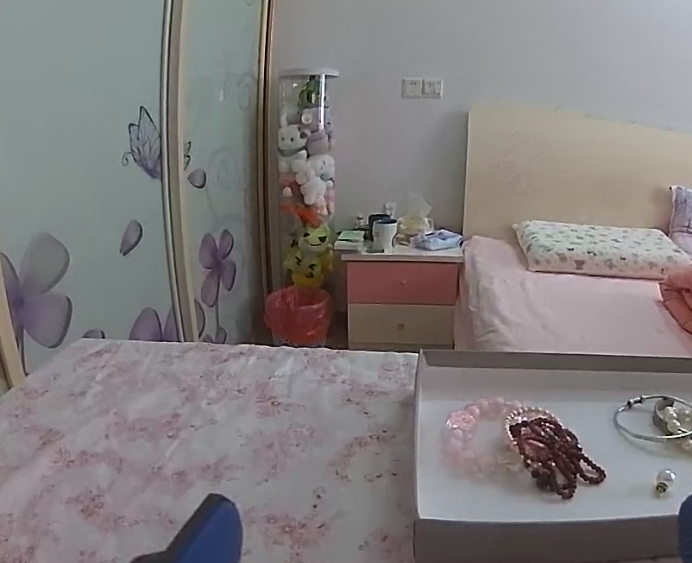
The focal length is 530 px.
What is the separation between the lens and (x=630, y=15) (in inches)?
75.79

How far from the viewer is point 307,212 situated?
7.185 feet

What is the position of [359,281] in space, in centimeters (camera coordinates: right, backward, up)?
(5.2, -207.8, -0.1)

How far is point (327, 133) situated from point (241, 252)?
1.933ft

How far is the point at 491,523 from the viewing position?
22.6 centimetres

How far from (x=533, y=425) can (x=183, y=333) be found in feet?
4.806

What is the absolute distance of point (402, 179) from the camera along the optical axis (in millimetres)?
2298

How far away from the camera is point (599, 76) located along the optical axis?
2031mm

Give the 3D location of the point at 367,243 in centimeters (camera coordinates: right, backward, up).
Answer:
(8.3, -215.2, 15.2)

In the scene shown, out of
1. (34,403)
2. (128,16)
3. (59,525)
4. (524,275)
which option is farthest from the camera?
(524,275)

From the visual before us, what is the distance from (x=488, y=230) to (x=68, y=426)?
6.659ft

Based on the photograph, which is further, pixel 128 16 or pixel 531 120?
pixel 531 120

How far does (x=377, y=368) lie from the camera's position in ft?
1.566

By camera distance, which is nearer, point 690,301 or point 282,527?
point 282,527

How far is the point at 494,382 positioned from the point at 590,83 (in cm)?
211.2

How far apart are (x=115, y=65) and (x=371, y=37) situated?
50.86 inches

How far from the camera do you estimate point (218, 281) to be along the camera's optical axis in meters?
1.912

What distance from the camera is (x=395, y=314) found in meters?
2.083

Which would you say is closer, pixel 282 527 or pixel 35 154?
pixel 282 527

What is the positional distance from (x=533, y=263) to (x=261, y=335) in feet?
3.994

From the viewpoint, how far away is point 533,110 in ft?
6.831

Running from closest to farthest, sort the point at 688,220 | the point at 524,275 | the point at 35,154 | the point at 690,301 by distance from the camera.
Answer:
the point at 35,154 → the point at 690,301 → the point at 524,275 → the point at 688,220

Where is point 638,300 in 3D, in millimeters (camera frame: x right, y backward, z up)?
(932, -1523, -45)
